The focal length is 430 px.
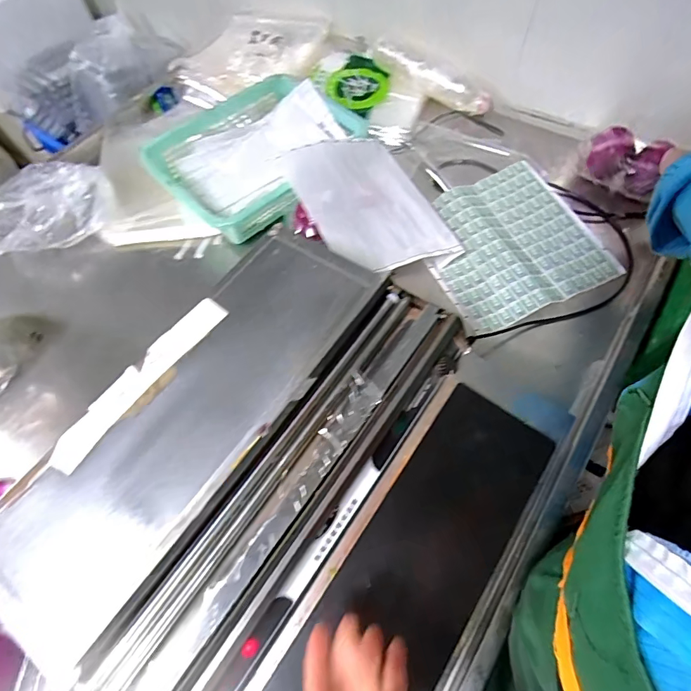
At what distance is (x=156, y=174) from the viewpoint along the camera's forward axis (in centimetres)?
77.0

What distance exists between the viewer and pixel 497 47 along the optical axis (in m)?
0.959

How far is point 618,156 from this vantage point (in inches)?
30.60

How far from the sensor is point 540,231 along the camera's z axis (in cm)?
76.9

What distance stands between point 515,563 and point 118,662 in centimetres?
40.0

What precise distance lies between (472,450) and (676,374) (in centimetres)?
26.0

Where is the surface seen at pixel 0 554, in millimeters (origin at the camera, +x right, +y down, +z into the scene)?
(-317, 192, 394)

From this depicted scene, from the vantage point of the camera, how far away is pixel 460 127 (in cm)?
97.4

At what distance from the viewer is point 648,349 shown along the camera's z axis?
0.605 meters

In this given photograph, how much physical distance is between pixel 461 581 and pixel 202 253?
0.676 meters

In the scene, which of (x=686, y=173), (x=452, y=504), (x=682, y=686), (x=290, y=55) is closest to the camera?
(x=682, y=686)

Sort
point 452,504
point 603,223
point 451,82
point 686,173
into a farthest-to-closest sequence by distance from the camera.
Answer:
point 451,82
point 603,223
point 686,173
point 452,504

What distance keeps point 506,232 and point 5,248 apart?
0.924 meters

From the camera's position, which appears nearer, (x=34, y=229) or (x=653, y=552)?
(x=653, y=552)

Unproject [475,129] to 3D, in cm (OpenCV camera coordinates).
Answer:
(29.4, -49.1, 97.4)

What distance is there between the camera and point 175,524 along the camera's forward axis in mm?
403

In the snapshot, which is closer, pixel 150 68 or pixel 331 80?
pixel 331 80

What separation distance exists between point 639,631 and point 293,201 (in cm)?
74.8

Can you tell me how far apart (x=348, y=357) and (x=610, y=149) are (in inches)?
26.43

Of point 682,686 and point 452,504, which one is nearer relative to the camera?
point 682,686

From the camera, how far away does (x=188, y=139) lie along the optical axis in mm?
919

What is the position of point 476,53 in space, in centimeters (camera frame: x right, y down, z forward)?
(29.7, -66.2, 97.3)

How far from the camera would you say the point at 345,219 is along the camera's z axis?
0.675 meters
